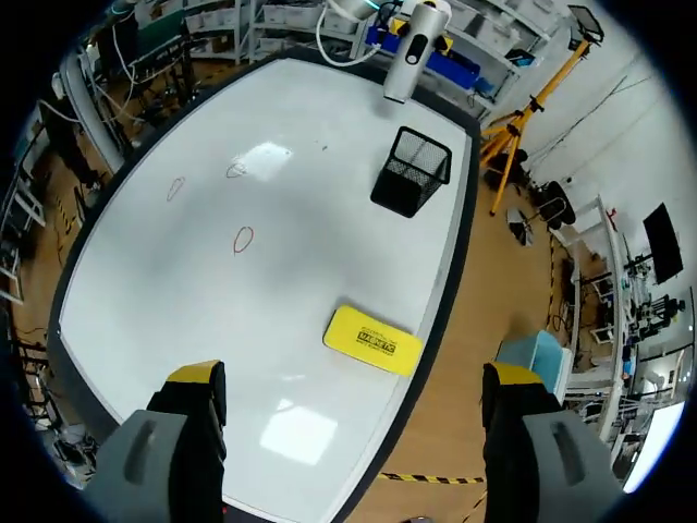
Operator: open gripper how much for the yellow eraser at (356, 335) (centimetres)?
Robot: 4.6 centimetres.
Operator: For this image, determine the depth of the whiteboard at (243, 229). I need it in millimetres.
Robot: 273 millimetres.
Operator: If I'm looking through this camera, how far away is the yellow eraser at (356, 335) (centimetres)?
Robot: 23.9 centimetres.
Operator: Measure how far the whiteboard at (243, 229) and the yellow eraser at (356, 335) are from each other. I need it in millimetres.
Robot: 194 millimetres.
